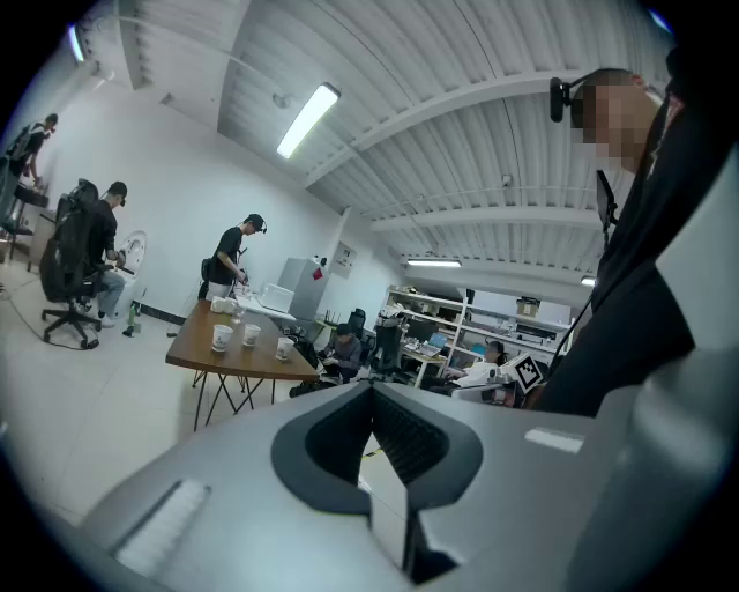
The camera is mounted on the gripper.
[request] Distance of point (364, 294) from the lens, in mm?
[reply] ~3803 millimeters.
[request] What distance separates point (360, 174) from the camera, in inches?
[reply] ~89.1 inches.
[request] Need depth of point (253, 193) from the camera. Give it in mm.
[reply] ~2101 millimeters.
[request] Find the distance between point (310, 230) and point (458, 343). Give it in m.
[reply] ~3.552 meters.
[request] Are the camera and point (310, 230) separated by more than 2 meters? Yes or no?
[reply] Yes.
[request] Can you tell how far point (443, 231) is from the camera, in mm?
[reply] ~2928 millimeters.
